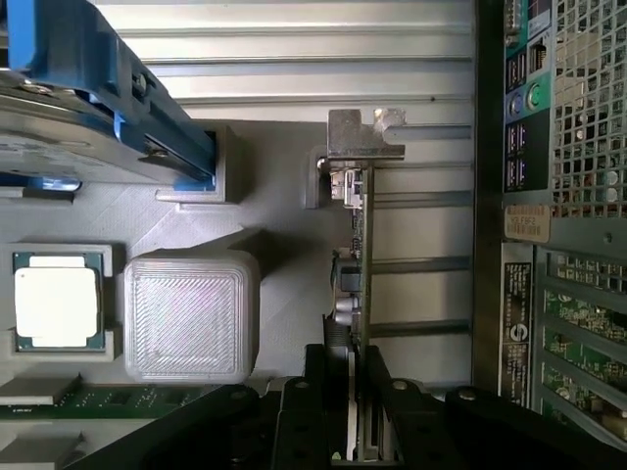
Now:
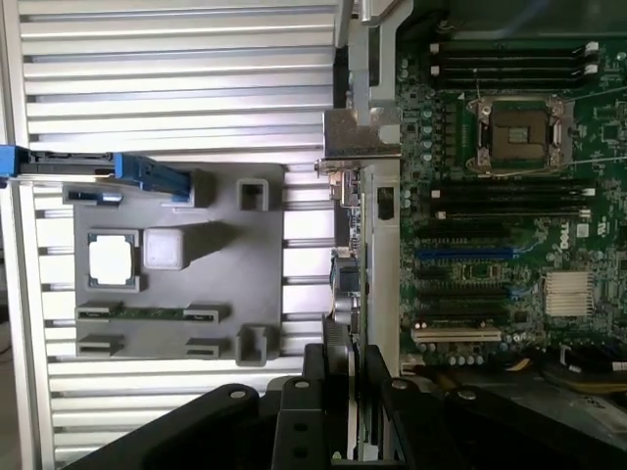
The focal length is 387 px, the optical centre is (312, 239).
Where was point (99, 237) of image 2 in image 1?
[34, 259]
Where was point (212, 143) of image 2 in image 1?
[248, 87]
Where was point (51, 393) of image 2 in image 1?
out of view
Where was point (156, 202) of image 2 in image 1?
[146, 191]
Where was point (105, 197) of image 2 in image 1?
[47, 183]
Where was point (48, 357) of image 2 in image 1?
out of view
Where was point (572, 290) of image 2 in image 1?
out of view
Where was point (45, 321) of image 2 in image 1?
out of view
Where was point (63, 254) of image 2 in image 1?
out of view
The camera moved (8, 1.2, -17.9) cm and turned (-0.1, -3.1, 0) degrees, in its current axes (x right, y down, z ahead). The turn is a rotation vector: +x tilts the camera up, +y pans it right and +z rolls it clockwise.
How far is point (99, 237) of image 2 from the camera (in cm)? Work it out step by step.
In image 1: (34, 259)
Lens distortion: small
Corrected for the turn = (34, 259) rotated by (0.1, 3.1, 0) degrees = (65, 258)
Disparity in x = 65 − 99 = -34 px
Pixels from centre = 65 − 312 = -247 px
Depth = (focal length × move right − pixels from centre × move ahead) ÷ disparity = (387 × 8 − (-247) × (-17.9)) ÷ (-34) = (3096 − 4421.3) ÷ (-34) = -1325.3 ÷ (-34) = 39.0 cm
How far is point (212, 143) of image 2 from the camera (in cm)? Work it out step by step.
In image 1: (248, 87)
Lens distortion: small
Corrected for the turn = (248, 87) rotated by (0.1, 3.1, 0) degrees = (269, 87)
Disparity in x = 269 − 212 = 57 px
Pixels from centre = 269 − 312 = -43 px
Depth = (focal length × move right − pixels from centre × move ahead) ÷ disparity = (387 × 8 − (-43) × (-17.9)) ÷ 57 = (3096 − 769.7) ÷ 57 = 2326.3 ÷ 57 = 40.8 cm
